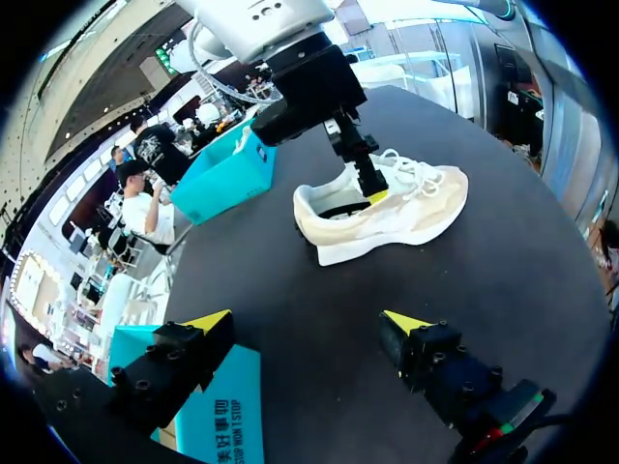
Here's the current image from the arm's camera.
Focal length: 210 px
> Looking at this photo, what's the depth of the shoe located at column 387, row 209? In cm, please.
24.3cm.
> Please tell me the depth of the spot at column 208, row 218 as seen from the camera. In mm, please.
602mm.
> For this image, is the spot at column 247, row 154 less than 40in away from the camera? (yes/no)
Yes.
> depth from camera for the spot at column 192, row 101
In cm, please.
443.1cm.
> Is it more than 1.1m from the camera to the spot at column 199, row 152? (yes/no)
Yes.
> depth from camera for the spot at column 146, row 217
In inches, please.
46.0in.
